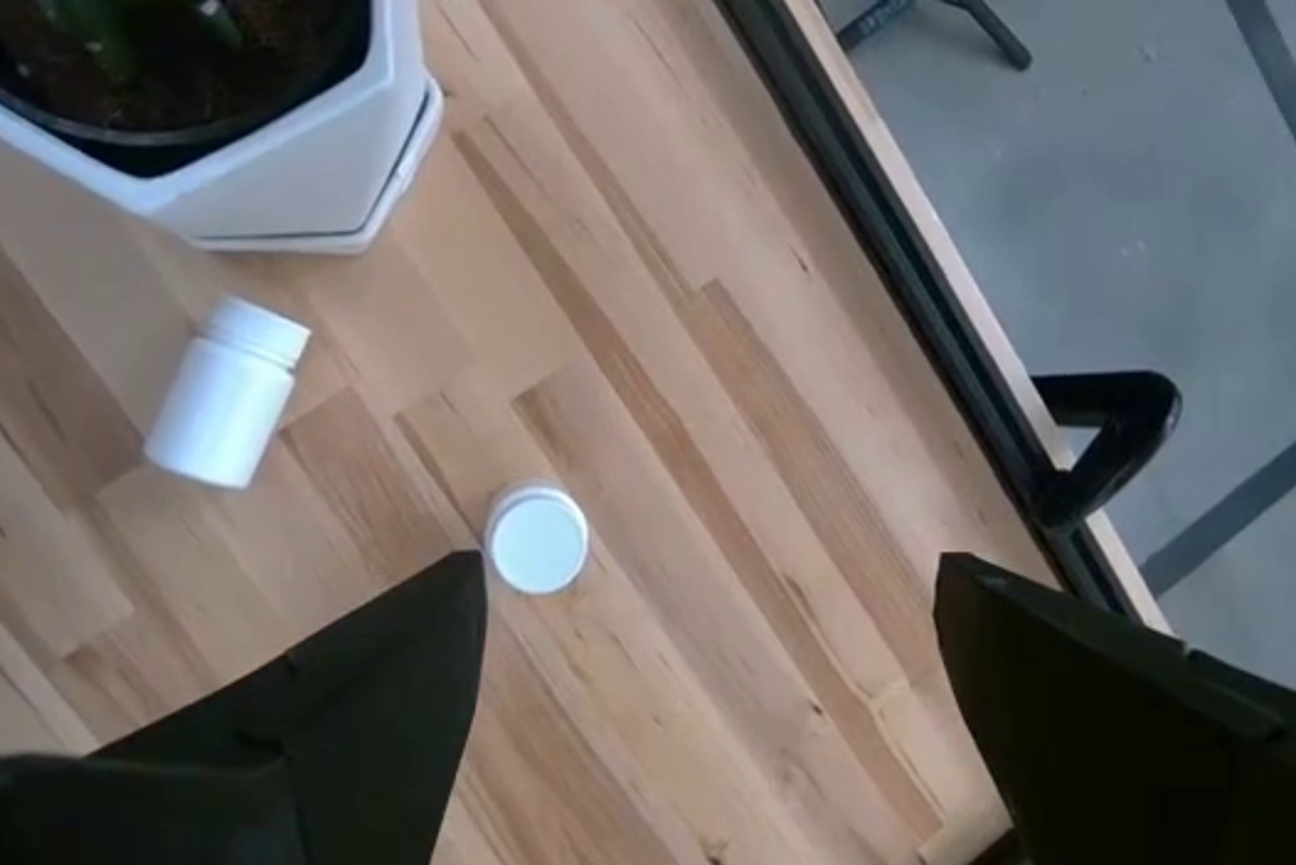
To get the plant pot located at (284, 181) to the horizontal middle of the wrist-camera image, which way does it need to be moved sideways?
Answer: right
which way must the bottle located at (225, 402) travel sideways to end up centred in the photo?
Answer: right
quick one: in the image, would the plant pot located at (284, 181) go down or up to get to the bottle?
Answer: down
